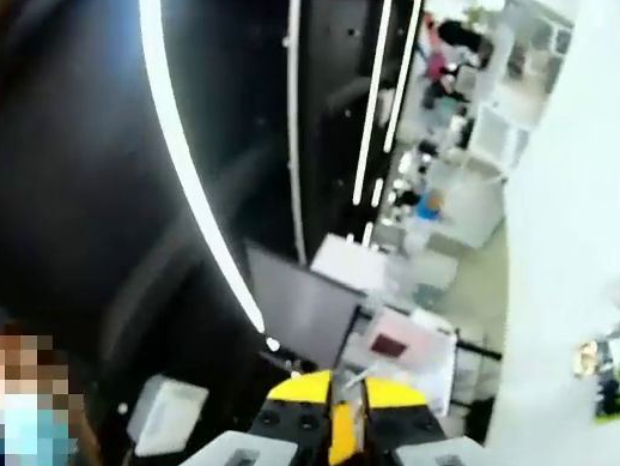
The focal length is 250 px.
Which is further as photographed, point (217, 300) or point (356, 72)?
point (356, 72)

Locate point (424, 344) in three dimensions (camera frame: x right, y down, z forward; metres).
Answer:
(0.357, 0.351, 0.689)

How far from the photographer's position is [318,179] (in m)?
3.963

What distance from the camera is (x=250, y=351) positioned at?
148.11 inches

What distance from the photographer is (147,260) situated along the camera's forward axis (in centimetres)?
187.1

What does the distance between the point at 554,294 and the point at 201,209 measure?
81.09 inches

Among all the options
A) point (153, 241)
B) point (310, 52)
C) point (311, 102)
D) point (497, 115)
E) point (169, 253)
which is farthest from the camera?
point (311, 102)

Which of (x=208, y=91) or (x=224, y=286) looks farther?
(x=224, y=286)

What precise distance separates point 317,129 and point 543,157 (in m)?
3.135

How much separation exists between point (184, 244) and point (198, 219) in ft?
1.726

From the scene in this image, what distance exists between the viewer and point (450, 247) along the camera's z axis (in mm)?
3300

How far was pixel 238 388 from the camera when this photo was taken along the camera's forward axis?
362.0 centimetres

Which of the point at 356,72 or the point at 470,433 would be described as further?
the point at 356,72

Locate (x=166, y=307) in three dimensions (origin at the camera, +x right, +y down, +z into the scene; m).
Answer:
(-1.429, 0.675, 2.138)

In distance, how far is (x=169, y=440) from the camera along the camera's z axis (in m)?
1.682

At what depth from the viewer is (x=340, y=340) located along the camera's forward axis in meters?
0.767

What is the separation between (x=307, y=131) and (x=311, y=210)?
54.13 inches

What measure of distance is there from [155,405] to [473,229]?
3.787 m

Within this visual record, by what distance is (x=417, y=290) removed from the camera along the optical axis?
12.718 feet

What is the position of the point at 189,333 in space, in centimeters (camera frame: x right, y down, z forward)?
(-139.5, 107.9, 248.3)

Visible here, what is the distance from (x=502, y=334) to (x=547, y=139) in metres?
1.701

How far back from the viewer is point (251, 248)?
70.0 cm

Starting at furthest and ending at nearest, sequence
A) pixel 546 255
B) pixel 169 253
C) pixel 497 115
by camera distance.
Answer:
pixel 169 253
pixel 497 115
pixel 546 255
